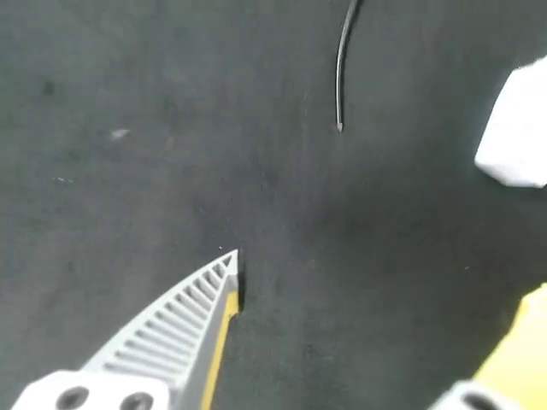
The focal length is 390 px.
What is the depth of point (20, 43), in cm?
19.7
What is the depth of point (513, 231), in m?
0.188
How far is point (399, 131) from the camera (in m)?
0.192
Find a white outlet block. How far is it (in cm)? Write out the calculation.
Pixel: (518, 127)
Edge pixels: (510, 73), (510, 185)
Size in the image = 185 − 73 = 112 px
Physical size ≈ 5.3 cm
Distance = focal length × physical size / size in the image = 390 × 5.3 / 112 = 18.5 cm
